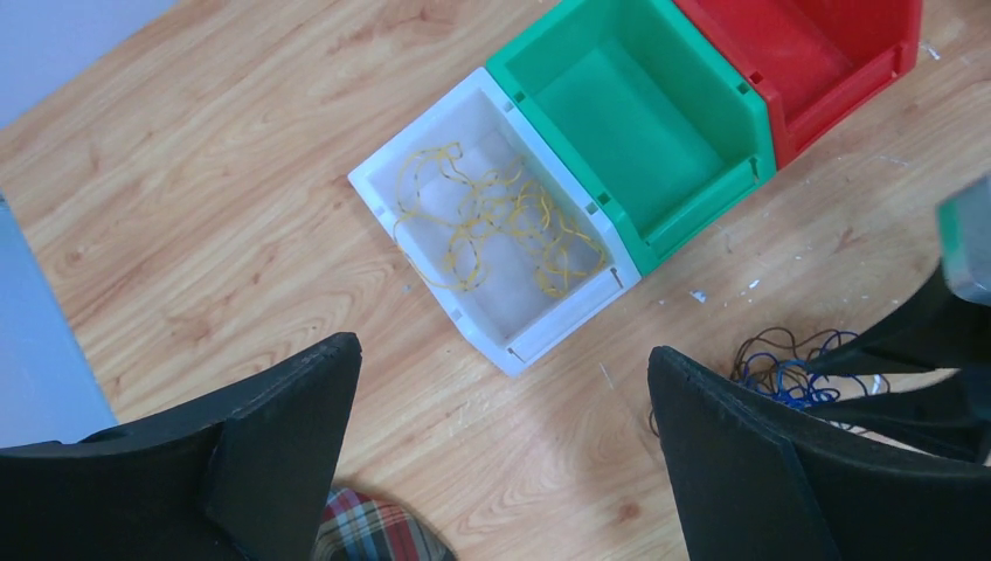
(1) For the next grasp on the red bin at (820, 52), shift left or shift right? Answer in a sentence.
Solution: That's right.
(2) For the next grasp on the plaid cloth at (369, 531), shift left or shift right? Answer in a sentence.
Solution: That's left.
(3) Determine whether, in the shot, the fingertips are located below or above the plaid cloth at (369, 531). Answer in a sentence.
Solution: The fingertips appear above the plaid cloth at (369, 531) in the shot.
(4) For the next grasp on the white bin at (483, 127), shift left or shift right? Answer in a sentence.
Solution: That's left.
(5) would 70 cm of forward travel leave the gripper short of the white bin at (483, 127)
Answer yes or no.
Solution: no
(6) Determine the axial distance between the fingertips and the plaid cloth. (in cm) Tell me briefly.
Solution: The plaid cloth: 1.8 cm.
